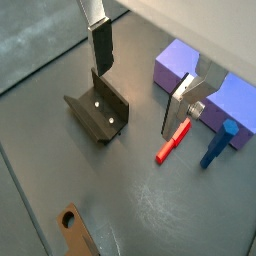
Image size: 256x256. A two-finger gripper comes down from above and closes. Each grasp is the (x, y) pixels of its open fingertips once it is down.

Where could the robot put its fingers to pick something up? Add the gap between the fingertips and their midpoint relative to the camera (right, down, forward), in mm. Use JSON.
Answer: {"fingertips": [[209, 129], [232, 151]], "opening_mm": 43, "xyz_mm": [160, 15, 260]}

